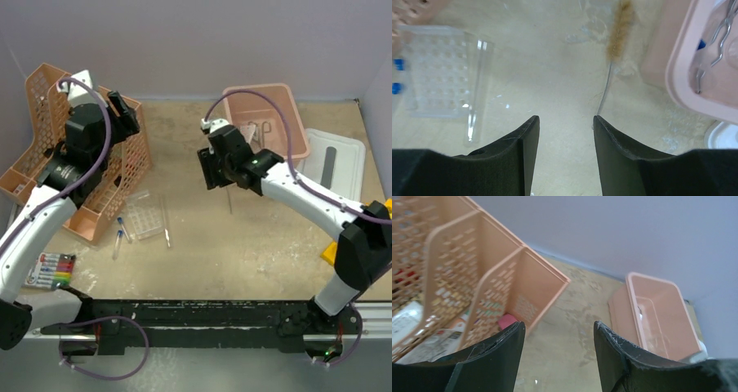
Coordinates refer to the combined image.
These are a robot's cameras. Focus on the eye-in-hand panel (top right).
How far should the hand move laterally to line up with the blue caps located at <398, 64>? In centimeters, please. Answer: 27.0cm left.
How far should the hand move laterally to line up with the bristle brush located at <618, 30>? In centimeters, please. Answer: 7.8cm right.
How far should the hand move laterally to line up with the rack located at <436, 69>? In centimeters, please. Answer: 21.3cm left.
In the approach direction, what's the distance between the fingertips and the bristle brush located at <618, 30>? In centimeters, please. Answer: ~17.0cm.
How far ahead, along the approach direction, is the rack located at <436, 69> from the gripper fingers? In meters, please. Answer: ~0.138m.
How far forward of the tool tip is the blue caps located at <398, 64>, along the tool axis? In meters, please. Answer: ~0.139m.
